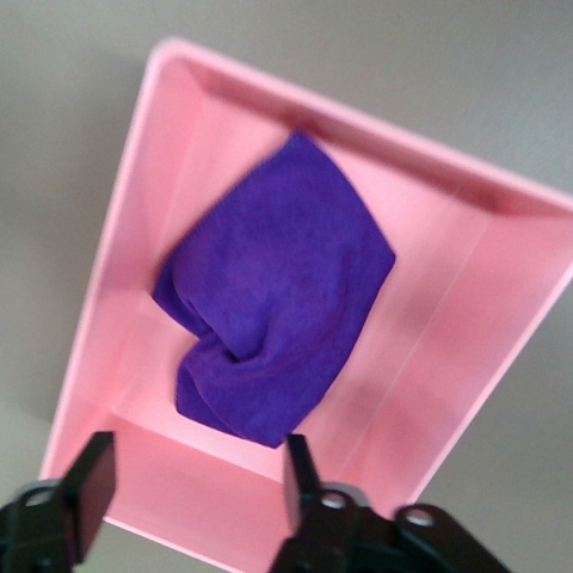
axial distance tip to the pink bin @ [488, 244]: 16.3 cm
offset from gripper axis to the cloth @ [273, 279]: right: 4.2 cm, up: 4.5 cm
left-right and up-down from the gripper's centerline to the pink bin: right: 19.0 cm, up: 7.2 cm
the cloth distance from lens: 33.9 cm
